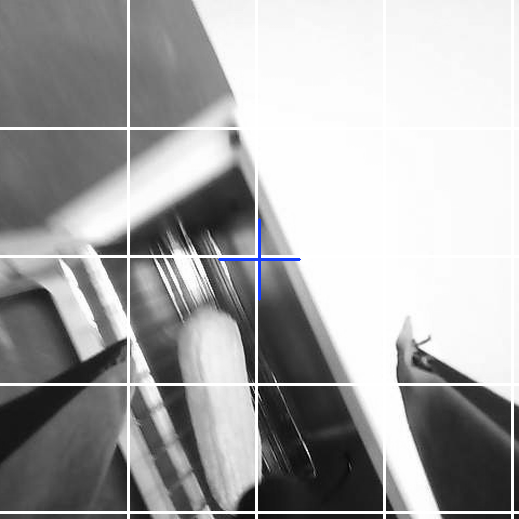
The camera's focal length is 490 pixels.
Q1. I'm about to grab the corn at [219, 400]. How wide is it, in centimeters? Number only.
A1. 4.2

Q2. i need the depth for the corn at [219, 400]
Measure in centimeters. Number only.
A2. 31.3

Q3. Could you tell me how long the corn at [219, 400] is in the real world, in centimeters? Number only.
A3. 12.4

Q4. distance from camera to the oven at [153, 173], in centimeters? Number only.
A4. 31.6

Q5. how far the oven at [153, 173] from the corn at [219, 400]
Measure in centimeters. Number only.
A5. 15.3

